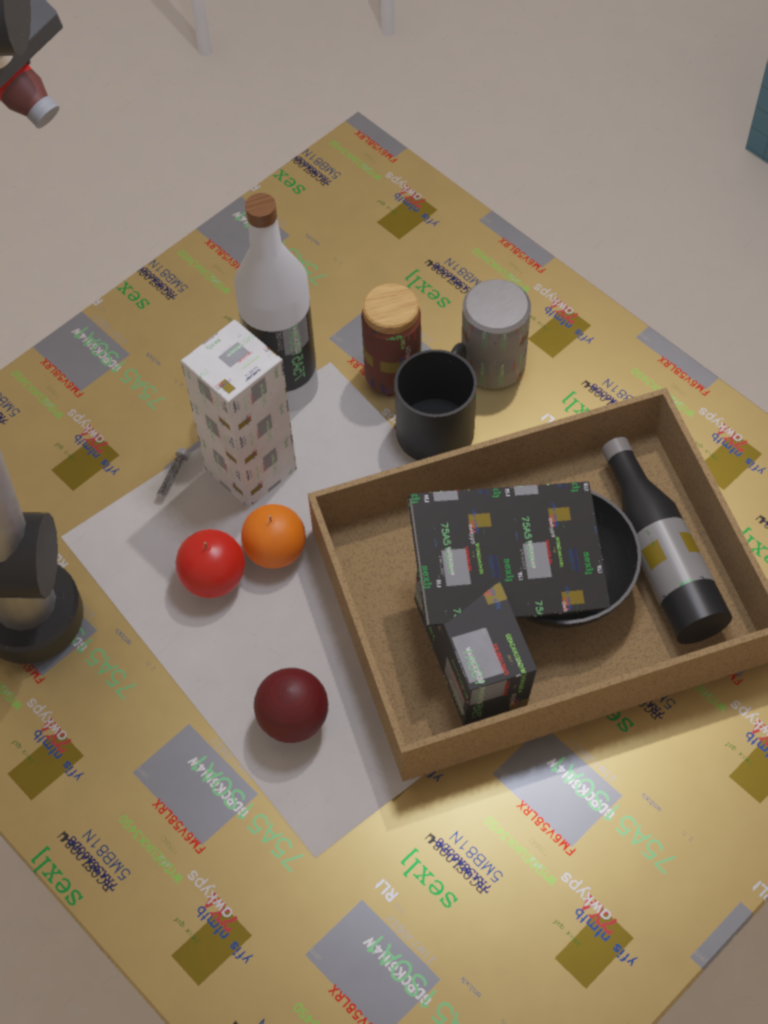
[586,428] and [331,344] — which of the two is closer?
[586,428]

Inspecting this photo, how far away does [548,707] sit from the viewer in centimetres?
146.6

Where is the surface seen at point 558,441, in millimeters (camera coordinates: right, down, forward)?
(187, -75, 1653)

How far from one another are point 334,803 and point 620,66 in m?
2.088

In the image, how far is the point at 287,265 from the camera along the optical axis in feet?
5.096

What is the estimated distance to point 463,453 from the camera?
1609 mm

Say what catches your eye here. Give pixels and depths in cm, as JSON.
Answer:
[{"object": "mug", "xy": [435, 393], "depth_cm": 172.1}, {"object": "box", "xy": [241, 412], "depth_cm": 152.4}]

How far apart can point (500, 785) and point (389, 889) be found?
14.9cm

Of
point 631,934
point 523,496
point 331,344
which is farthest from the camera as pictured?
point 331,344

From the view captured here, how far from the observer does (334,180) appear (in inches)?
75.02

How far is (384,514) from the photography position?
1.657m

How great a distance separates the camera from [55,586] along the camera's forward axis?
1586mm

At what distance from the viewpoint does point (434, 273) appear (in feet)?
5.995

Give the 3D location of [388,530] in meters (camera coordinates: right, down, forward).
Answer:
(0.005, 0.020, 1.646)

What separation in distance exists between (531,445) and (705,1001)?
0.987m

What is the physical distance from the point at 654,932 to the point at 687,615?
30.7 centimetres

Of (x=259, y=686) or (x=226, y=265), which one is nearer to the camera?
(x=259, y=686)

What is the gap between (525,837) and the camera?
58.08 inches
